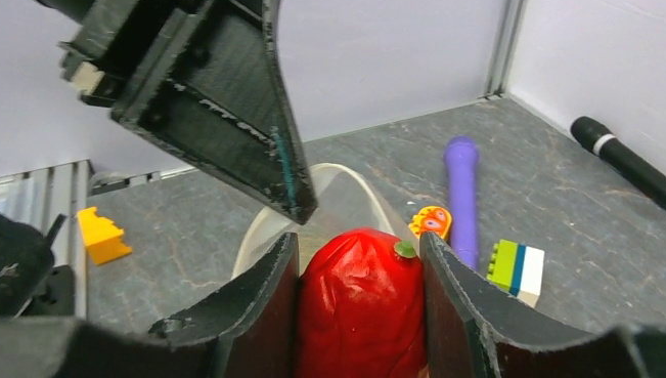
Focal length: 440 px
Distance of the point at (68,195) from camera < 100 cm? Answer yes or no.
Yes.
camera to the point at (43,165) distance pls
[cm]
About 64 cm.
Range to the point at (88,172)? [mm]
About 641 mm.
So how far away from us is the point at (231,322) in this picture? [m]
About 0.08 m.
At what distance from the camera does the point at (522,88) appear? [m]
About 0.81 m.
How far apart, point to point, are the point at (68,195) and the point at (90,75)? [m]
About 0.52 m.
